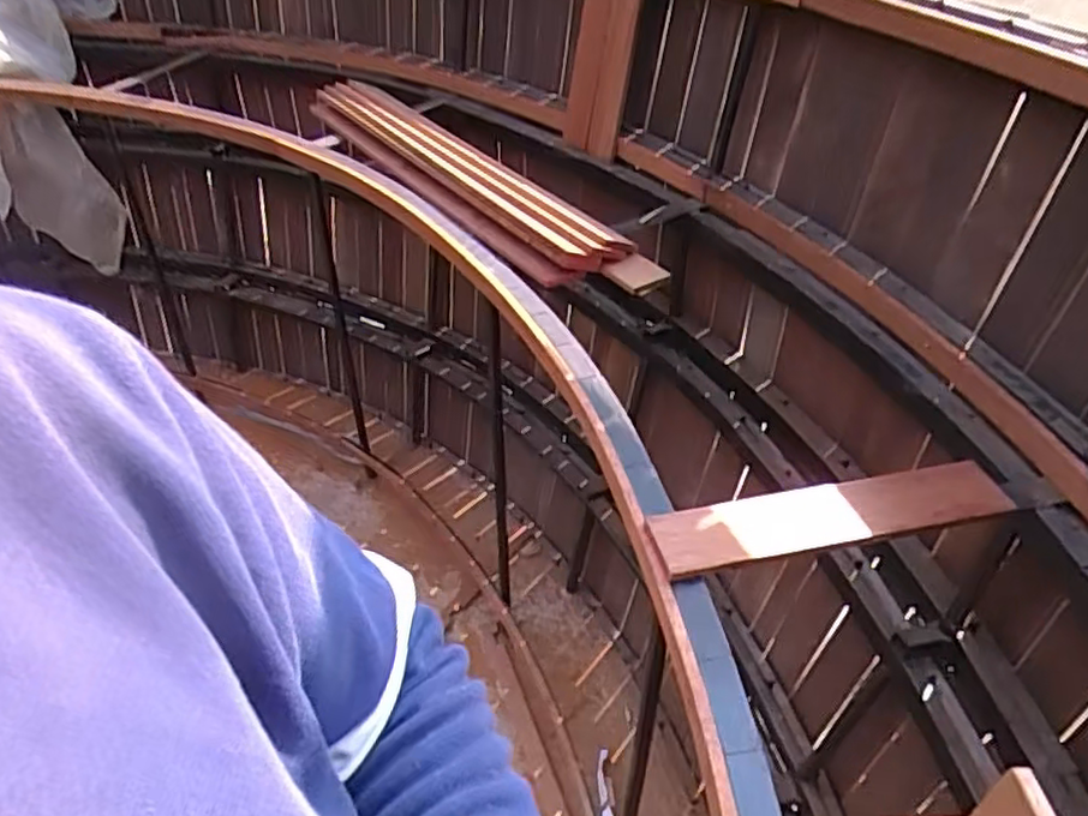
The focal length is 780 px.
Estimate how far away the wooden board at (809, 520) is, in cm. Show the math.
Edges: (657, 548), (995, 481)
Real span ≈ 30.4 cm
Span in pixels = √((995 - 657)² + (548 - 481)²) = 345 px
Distance = focal length × real span / span in pixels = 780 × 30.4 / 345 = 68.7 cm
